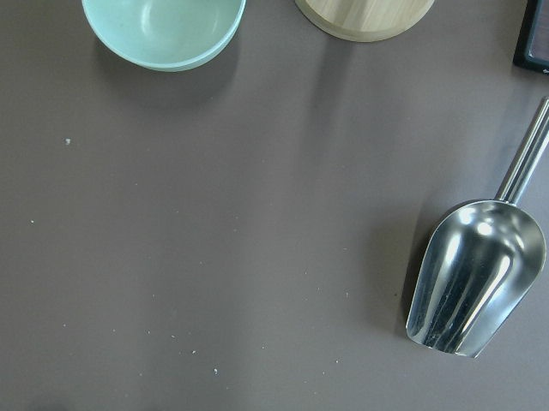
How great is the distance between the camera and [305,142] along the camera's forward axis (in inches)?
14.71

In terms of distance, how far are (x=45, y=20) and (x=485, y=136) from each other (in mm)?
431

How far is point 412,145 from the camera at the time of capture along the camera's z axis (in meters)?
0.373

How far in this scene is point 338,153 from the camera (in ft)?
1.225

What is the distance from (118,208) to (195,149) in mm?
91

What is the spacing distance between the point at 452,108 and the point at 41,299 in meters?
0.426

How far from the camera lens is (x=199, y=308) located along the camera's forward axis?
1.218ft

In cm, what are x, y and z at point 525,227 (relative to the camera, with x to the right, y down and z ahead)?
(20.7, 1.9, 32.9)

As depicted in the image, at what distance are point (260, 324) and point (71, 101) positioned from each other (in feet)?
0.905

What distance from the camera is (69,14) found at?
375 mm

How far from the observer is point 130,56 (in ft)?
1.076

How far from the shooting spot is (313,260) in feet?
1.220

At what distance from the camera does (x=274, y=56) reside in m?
0.375

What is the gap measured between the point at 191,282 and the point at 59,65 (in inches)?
9.49

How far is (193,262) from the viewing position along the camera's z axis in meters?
0.372

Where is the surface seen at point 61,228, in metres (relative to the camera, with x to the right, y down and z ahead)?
(-0.201, 0.022, 0.372)

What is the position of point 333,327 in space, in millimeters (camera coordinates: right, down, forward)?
(54, 116, 371)

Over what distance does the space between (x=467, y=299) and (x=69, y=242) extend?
0.366 meters
